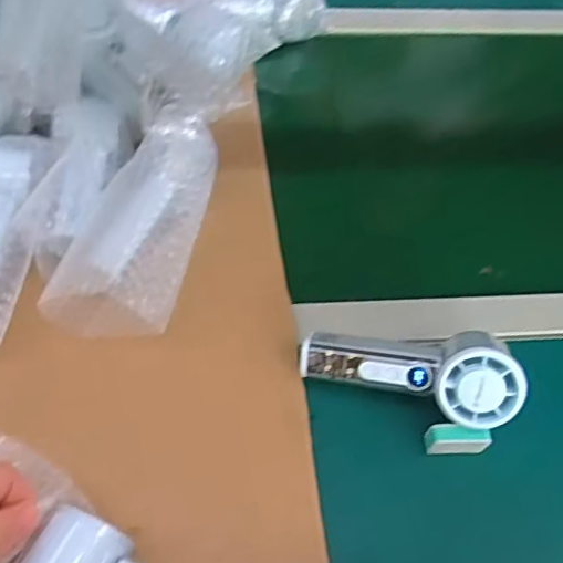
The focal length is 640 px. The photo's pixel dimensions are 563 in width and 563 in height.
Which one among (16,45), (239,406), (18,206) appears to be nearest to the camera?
(239,406)

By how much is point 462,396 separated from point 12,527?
11.32 inches

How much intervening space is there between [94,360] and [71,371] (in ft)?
0.061

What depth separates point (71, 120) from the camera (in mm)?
556

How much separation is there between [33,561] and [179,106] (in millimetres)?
356

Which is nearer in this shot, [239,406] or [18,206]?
[239,406]

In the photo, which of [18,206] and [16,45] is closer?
[18,206]

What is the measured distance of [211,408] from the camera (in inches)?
17.33

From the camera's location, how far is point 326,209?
153.2cm

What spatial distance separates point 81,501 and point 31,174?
27.2 centimetres

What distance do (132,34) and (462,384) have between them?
406 millimetres

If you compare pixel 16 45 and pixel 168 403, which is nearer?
pixel 168 403

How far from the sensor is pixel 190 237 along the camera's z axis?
19.49 inches

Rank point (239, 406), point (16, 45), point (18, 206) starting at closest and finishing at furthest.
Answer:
point (239, 406) < point (18, 206) < point (16, 45)

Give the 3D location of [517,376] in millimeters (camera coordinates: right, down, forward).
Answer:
(154, 63, 420)

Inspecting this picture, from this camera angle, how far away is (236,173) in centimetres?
62.0

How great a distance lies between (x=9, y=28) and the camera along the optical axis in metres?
0.542

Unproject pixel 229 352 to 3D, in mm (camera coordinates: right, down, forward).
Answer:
(-39, 53, 474)

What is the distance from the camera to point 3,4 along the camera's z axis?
0.540m

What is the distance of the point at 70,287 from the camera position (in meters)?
0.461

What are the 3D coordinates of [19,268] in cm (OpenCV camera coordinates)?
(-19.4, -0.9, 47.4)

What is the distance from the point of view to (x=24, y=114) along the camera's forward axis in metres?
0.558

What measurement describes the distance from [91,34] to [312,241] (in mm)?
992
